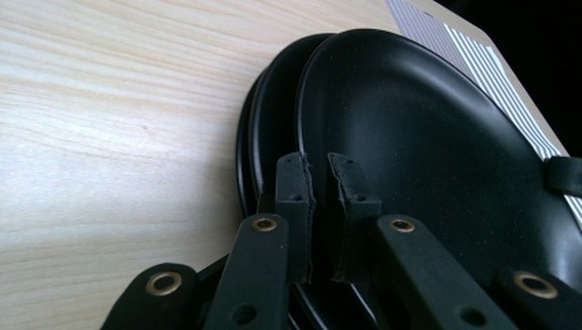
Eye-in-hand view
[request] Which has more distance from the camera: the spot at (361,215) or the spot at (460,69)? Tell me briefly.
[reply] Looks like the spot at (460,69).
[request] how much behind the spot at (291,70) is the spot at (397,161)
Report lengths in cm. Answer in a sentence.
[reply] The spot at (397,161) sits 3.9cm further back.
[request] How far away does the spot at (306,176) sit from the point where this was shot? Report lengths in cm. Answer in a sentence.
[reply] The camera is 9.3cm from the spot at (306,176).
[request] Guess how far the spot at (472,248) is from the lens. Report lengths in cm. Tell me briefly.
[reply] Looks like 18.7cm.
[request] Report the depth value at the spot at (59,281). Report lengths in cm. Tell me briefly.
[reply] 9.8cm from the camera.
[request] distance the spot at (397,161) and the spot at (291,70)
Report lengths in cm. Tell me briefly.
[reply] Straight line: 9.0cm.
